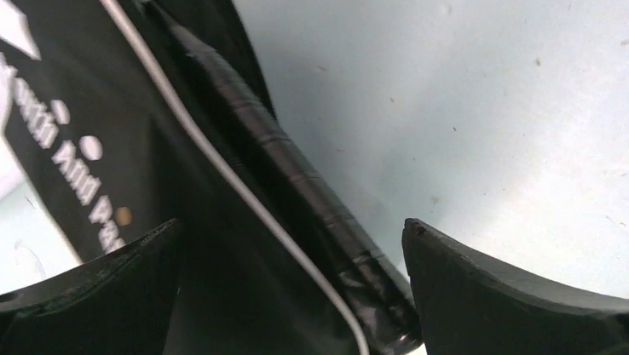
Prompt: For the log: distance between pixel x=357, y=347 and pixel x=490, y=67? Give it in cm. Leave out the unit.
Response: 13.0

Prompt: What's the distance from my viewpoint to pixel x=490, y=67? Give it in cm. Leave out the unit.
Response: 16.2

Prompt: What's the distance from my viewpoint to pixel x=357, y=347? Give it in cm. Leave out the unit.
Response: 14.0

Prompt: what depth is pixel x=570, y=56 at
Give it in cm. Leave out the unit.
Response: 14.8

